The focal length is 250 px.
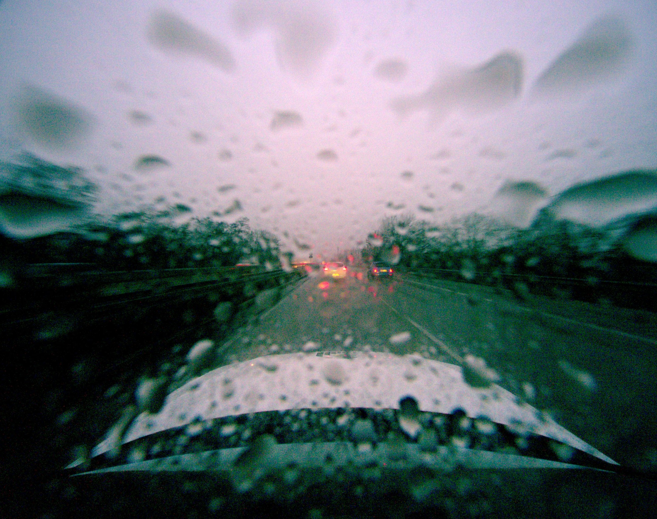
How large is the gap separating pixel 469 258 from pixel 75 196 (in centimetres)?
3745

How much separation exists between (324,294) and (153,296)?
1223 centimetres

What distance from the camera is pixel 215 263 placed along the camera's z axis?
4385 centimetres

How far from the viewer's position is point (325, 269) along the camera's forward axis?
56.8 feet

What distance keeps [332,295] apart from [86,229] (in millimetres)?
21660

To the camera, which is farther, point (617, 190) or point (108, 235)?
point (108, 235)

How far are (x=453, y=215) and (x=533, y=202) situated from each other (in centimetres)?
1042

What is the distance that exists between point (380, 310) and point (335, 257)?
10.1 meters

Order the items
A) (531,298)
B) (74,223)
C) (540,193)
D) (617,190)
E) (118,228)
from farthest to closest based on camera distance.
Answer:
(118,228) > (74,223) > (617,190) > (540,193) > (531,298)

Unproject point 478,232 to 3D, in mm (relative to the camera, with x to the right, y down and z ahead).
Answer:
(15385, -2730, 26020)

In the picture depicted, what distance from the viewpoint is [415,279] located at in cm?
1764

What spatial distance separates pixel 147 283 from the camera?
549 centimetres

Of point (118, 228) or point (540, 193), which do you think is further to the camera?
point (118, 228)

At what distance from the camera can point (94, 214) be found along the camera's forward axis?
2034 cm

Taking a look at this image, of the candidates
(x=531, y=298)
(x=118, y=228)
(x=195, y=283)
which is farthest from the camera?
(x=118, y=228)

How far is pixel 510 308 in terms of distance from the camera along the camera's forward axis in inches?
299

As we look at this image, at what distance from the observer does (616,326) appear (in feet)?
17.9

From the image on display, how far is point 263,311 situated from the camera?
7.78m

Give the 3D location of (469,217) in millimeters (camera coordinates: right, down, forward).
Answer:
(14927, -4335, 26908)

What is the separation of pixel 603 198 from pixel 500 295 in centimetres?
1741

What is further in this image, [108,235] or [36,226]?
[108,235]

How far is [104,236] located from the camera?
2170 cm

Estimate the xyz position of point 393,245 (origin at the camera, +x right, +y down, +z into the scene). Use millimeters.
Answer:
(4402, -891, 17832)
